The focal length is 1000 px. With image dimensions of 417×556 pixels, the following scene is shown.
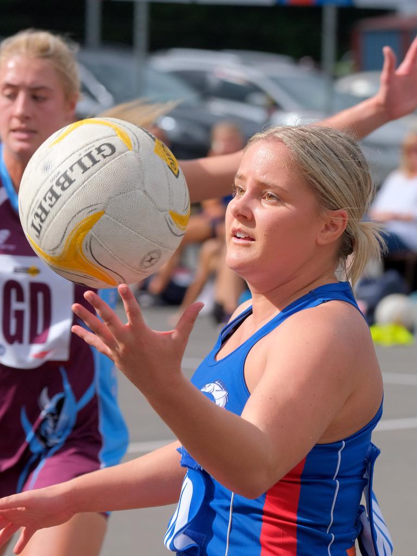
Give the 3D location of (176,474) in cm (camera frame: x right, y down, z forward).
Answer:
(-8, 46, 234)

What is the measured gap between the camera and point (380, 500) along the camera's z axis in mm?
4852

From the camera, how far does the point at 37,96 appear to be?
324 centimetres

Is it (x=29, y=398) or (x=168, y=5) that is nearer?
(x=29, y=398)

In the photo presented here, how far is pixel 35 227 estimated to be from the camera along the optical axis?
246cm

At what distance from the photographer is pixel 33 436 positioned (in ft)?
10.1

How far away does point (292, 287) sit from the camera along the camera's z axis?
2150 millimetres

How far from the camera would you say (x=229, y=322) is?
2.46m

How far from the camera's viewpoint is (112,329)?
172cm

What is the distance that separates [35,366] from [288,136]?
1.32 meters

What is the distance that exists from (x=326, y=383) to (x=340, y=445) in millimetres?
194

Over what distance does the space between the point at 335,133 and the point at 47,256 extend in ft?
2.51

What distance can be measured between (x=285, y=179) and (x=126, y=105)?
1.48 m

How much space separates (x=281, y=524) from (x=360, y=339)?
40 centimetres

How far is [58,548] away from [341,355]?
1.26m

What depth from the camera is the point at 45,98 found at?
10.7ft

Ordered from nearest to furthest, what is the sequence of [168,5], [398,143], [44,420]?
[44,420], [398,143], [168,5]

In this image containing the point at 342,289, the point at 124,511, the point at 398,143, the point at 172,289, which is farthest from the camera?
the point at 398,143

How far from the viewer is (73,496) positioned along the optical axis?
2.29 m

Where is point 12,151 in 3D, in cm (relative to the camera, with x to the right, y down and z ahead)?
(-62, -40, 320)

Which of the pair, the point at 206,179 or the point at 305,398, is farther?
the point at 206,179

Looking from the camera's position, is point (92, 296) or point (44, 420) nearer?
point (92, 296)

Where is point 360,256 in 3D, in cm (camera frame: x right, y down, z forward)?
(34, -5, 226)
